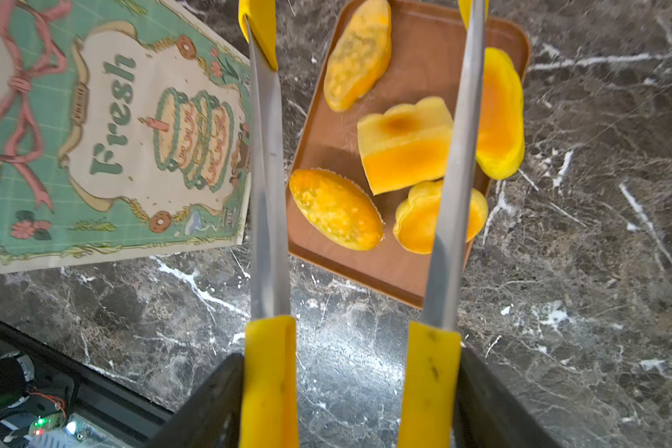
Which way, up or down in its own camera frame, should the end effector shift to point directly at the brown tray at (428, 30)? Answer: up
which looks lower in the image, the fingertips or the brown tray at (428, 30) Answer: the fingertips
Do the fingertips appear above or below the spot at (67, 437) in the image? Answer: above
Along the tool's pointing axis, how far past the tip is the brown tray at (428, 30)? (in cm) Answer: about 33.1cm
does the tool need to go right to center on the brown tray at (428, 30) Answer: yep
